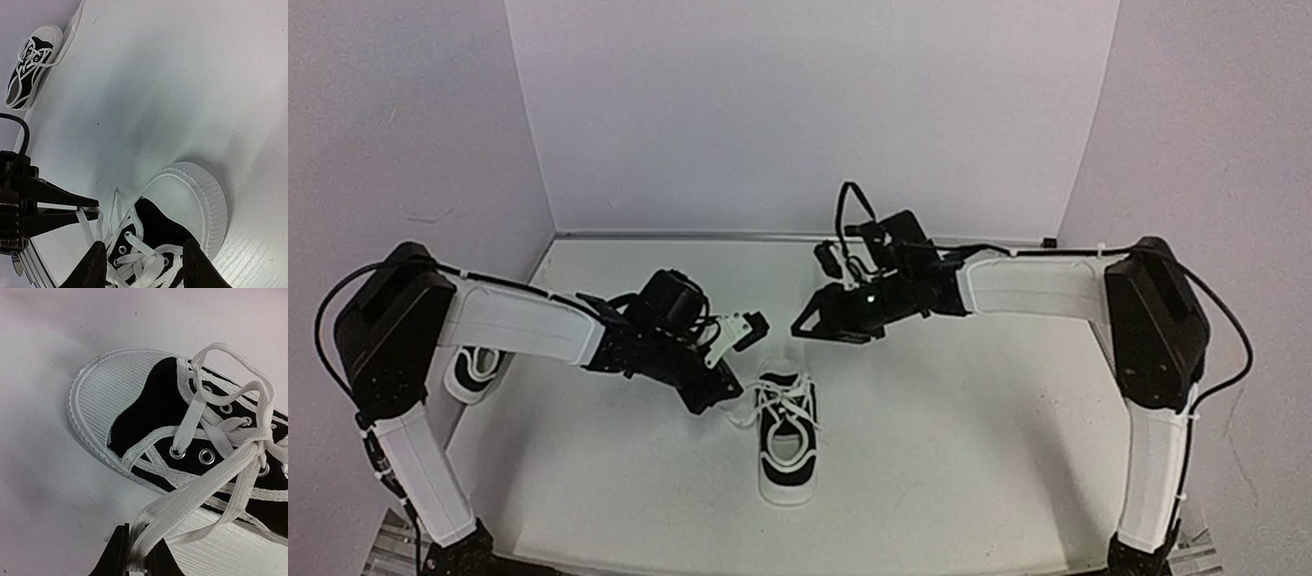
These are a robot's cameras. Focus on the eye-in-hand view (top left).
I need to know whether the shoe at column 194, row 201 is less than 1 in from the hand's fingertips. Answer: No.
